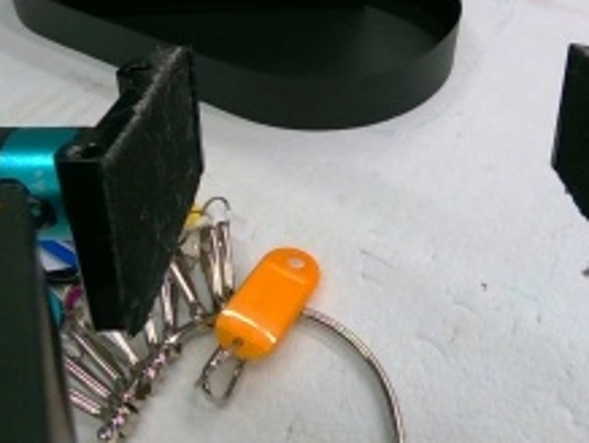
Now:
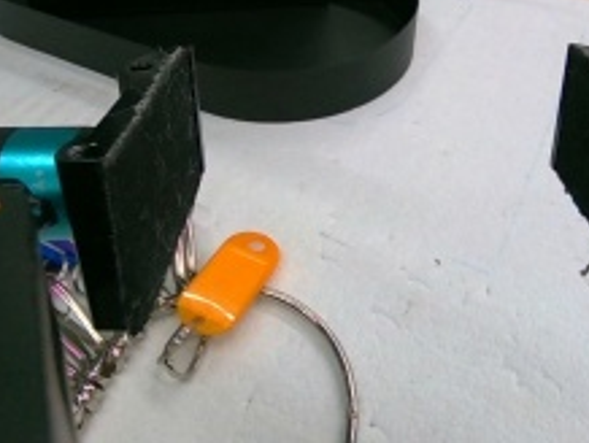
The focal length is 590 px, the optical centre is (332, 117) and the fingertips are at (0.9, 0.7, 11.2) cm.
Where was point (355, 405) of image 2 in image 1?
[401, 439]
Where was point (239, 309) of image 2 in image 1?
[279, 330]
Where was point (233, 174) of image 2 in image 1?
[269, 184]
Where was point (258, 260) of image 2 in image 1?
[297, 278]
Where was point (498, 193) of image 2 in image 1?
[546, 212]
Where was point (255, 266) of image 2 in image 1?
[295, 284]
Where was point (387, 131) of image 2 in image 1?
[428, 142]
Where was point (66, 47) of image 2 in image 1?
[97, 45]
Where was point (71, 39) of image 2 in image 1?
[103, 37]
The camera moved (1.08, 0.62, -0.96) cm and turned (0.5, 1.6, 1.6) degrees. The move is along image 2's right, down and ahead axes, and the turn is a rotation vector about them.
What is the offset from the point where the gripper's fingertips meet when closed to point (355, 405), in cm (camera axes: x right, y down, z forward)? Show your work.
Match in image 1: (401, 439)
Lens distortion: small
With the camera's turn undone = (401, 439) rotated by (-0.5, -1.6, -1.6) degrees = (394, 443)
Shift in x = 394 - 355 = 39 px
Pixels from centre = 394 - 332 = 62 px
Depth = (focal length * move right - pixels from centre * move ahead) / shift = (590 * 1.08 - 62 * (-0.96)) / 39 = (637.2 - (-59.52)) / 39 = 696.72 / 39 = 17.9 cm
Right of the camera = (x - centre x) * depth / focal length = (355 - 332) * 17.9 / 590 = 0.7 cm
Down from the camera = (y - centre y) * depth / focal length = (405 - 117) * 17.9 / 590 = 8.7 cm
Offset = (right, down, depth) - fingertips = (0.7, 8.7, 17.9) - (0.9, 0.7, 11.2) = (-0.2, 8.0, 6.7) cm
Between the fingers? no
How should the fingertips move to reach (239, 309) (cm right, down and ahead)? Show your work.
Match in image 1: (279, 330)
Lens distortion: small
With the camera's turn undone = (279, 330) rotated by (-0.5, -1.6, -1.6) degrees = (268, 338)
Shift in x = 268 - 239 = 29 px
Pixels from centre = 268 - 332 = -64 px
Depth = (focal length * move right - pixels from centre * move ahead) / shift = (590 * 1.08 - (-64) * (-0.96)) / 29 = (637.2 - 61.44) / 29 = 575.76 / 29 = 19.9 cm
Right of the camera = (x - centre x) * depth / focal length = (239 - 332) * 19.9 / 590 = -3.1 cm
Down from the camera = (y - centre y) * depth / focal length = (309 - 117) * 19.9 / 590 = 6.5 cm
Offset = (right, down, depth) - fingertips = (-3.1, 6.5, 19.9) - (0.9, 0.7, 11.2) = (-4.0, 5.8, 8.7) cm
Between the fingers? no
